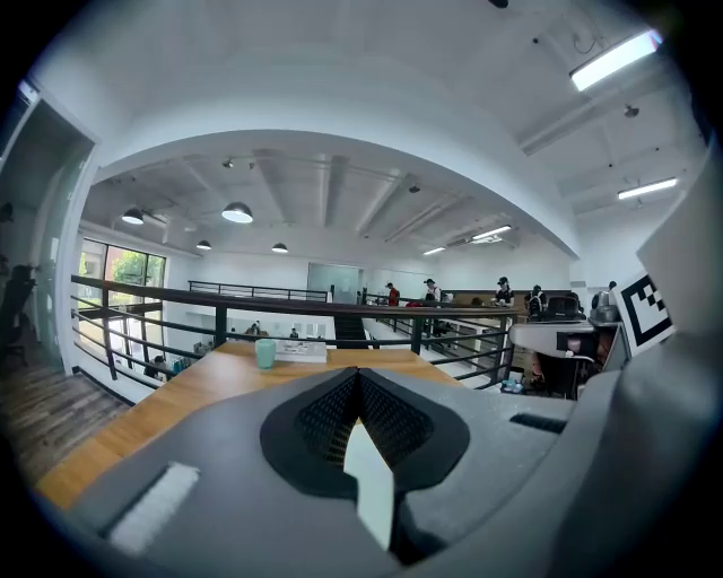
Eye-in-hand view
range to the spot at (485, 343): 1.99 m
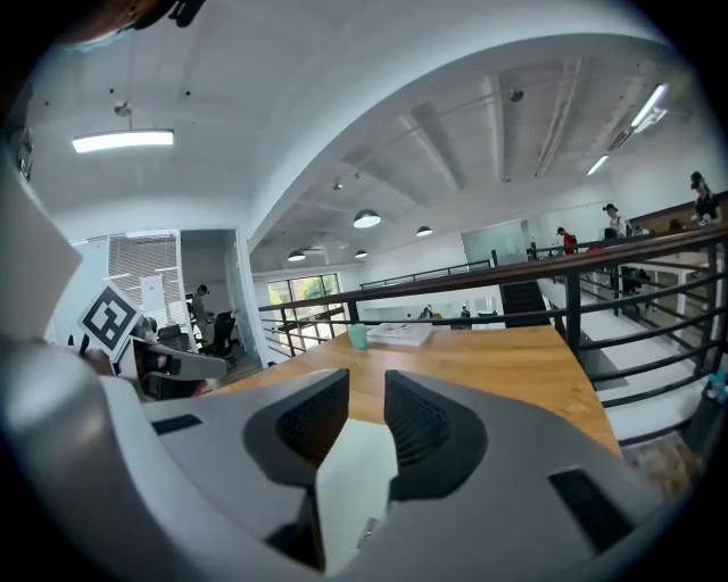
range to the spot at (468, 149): 3.11 m
